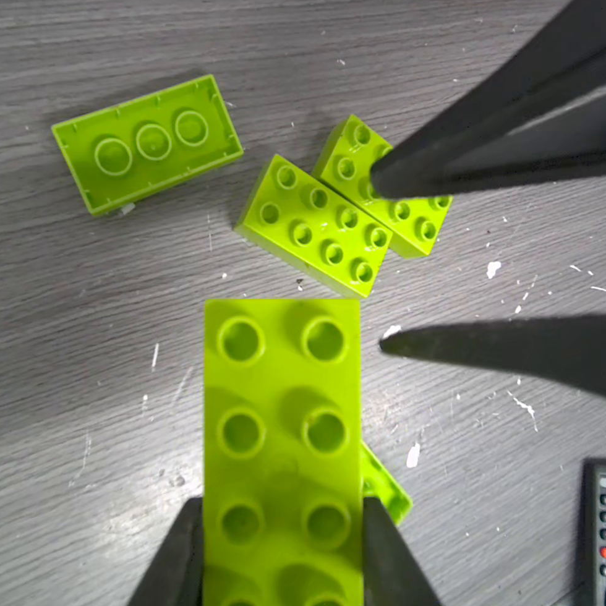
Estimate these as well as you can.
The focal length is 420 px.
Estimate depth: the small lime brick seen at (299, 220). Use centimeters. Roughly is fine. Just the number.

17

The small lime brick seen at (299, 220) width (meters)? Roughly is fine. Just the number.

0.03

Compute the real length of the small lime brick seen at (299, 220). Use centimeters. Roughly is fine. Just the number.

6

